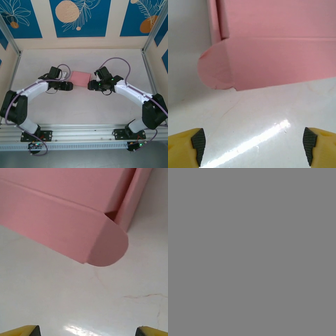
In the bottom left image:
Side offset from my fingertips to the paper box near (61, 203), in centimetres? left by 2.1 cm
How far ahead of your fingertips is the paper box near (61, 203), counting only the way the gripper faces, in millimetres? 90 mm
